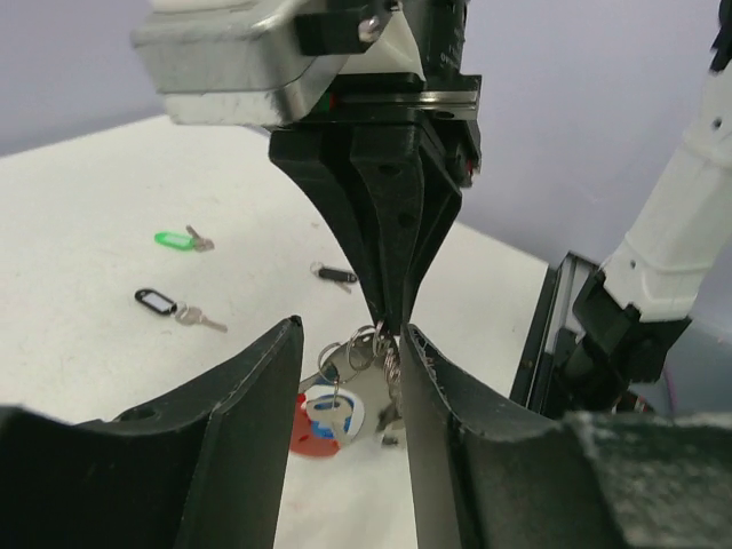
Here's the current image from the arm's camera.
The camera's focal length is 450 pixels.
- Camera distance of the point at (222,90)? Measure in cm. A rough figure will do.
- 11 centimetres
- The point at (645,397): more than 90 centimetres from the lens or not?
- no
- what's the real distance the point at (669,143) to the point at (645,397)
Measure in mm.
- 341 millimetres
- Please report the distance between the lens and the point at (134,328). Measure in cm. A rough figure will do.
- 43 centimetres
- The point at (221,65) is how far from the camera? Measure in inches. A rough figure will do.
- 4 inches
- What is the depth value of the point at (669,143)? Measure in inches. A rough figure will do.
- 24 inches
